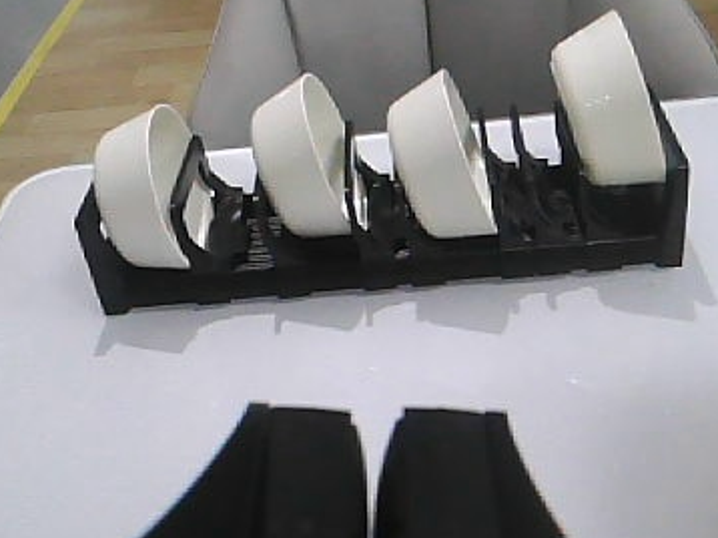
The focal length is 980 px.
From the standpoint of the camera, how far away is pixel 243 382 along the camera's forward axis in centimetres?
61.8

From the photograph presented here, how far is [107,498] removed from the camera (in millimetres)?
555

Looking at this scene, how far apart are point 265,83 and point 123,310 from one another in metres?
0.298

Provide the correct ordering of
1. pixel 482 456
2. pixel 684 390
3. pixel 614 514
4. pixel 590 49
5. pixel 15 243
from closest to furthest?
1. pixel 482 456
2. pixel 614 514
3. pixel 684 390
4. pixel 590 49
5. pixel 15 243

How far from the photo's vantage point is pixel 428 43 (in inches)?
38.10

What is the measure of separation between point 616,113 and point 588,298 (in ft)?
0.402

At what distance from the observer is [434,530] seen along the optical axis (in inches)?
3.55

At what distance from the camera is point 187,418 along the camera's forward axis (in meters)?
0.598

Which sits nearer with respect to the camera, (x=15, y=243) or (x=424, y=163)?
(x=424, y=163)

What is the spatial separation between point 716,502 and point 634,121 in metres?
0.231

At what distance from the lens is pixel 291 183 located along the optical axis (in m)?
0.638

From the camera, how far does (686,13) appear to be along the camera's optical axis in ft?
2.818

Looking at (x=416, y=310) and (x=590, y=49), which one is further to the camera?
(x=416, y=310)

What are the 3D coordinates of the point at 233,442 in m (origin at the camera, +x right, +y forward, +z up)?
(-0.013, 0.104, -0.018)

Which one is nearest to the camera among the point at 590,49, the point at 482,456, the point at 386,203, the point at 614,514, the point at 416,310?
the point at 482,456

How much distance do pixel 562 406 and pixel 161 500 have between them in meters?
0.233

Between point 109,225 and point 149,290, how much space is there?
2.19 inches

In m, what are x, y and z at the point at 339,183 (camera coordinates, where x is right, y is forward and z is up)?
(-0.013, 0.666, 0.058)

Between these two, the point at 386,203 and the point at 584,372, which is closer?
the point at 584,372

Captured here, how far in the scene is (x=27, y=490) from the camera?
567 mm

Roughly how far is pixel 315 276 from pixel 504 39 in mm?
392

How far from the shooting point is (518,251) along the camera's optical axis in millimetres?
654

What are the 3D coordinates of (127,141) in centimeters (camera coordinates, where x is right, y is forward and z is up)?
(-15.3, 65.4, 8.4)
